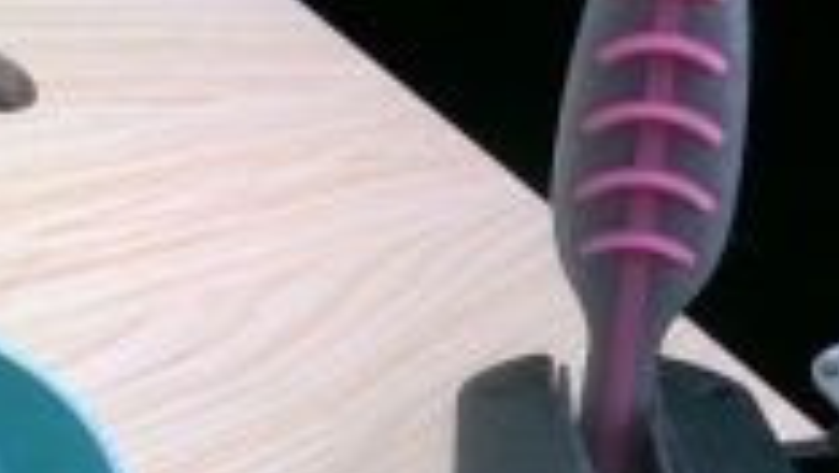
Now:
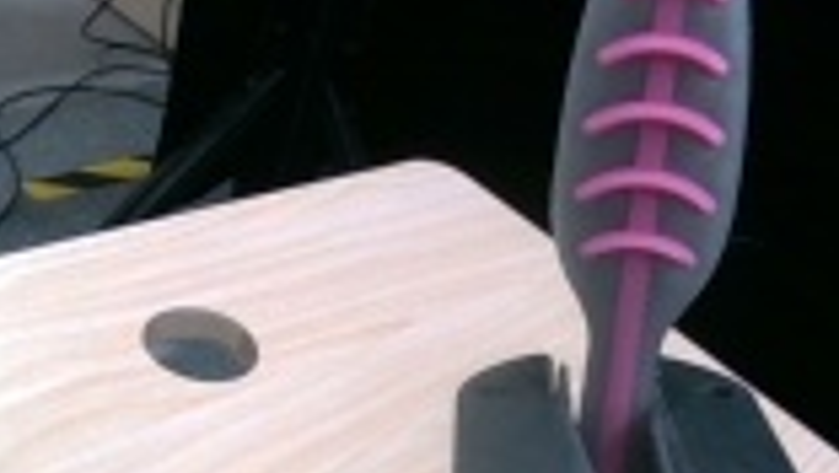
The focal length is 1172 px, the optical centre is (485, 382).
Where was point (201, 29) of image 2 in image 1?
out of view
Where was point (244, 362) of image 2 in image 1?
[20, 99]
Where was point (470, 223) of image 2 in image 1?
[287, 30]
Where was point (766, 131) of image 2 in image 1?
hidden
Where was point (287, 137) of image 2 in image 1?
hidden
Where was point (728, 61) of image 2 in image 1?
on the gripper
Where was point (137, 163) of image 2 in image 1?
out of view
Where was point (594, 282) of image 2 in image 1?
on the gripper
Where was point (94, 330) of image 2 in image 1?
out of view
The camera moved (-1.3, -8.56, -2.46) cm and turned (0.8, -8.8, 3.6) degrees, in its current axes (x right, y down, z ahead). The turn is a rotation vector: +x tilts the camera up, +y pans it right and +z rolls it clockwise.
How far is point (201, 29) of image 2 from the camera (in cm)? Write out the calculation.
Match in image 1: out of view, so can't triangulate
Depth ≈ 143.0 cm
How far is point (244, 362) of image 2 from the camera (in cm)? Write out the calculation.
Match in image 1: (20, 99)
Lens distortion: small
Corrected for the turn = (20, 99) rotated by (-0.8, 8.8, -3.6) degrees = (204, 152)
Disparity in y = 152 − 362 = -210 px
Pixels from centre = 152 − 382 = -230 px
Depth = (focal length × move down − pixels from centre × move ahead) ÷ disparity = (1172 × (-8.56) − (-230) × (-2.46)) ÷ (-210) = (-10032.32 − 565.8) ÷ (-210) = -10598.12 ÷ (-210) = 50.5 cm
